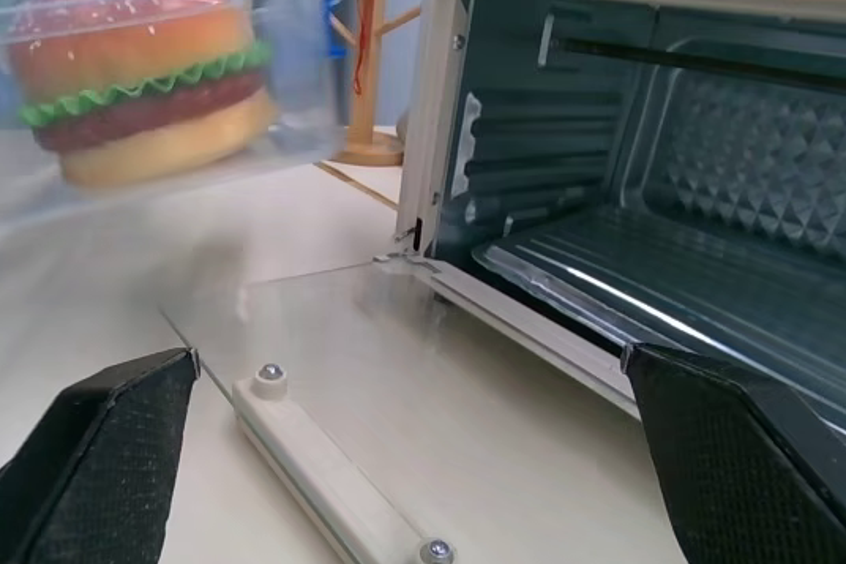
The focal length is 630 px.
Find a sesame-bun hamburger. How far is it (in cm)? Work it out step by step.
Position in the image: (150, 94)
Edge pixels: (23, 91), (254, 39)
Apparent size = √((254 - 23)² + (91 - 39)²) = 237 px
Real size ≈ 8.8 cm
Depth = focal length · real size / apparent size = 630 · 8.8 / 237 = 23.4 cm
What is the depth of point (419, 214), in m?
0.346
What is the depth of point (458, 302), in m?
0.321
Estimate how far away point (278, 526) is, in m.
0.221
